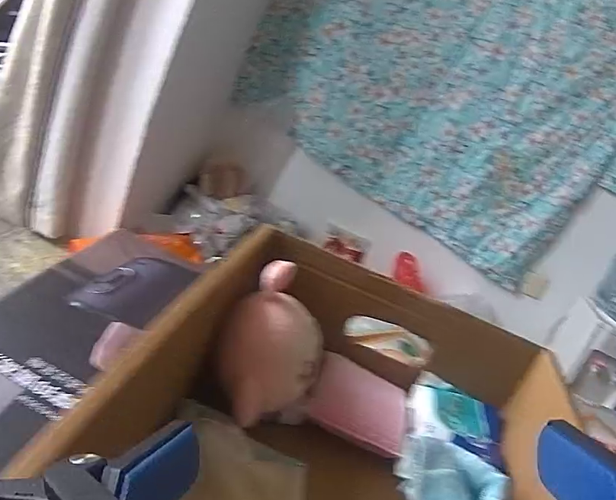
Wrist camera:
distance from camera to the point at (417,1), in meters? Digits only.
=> 1.71
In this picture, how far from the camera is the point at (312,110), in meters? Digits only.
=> 1.86
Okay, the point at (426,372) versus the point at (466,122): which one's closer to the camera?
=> point at (426,372)
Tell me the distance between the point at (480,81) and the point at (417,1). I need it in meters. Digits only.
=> 0.33
